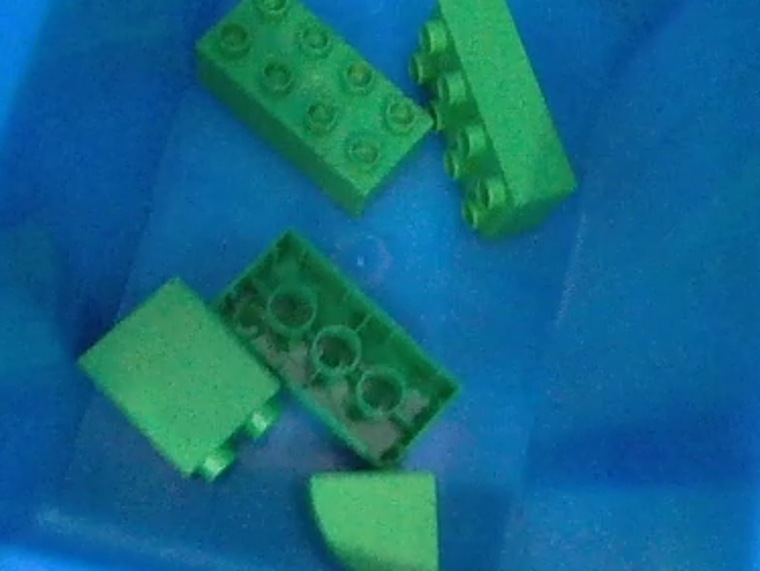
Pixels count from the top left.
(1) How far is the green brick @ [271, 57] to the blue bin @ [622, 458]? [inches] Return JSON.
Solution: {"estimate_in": 5.6}
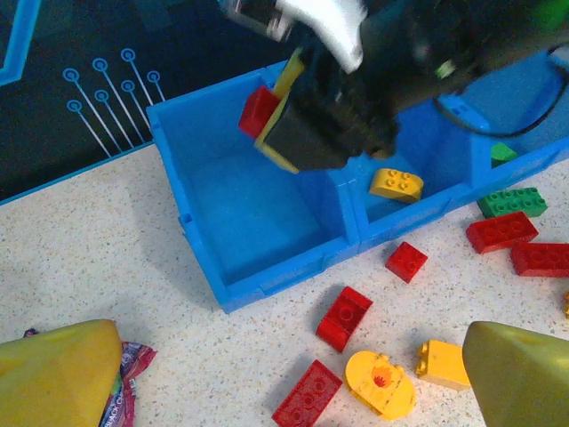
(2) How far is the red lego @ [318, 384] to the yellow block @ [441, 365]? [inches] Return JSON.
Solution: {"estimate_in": 4.4}
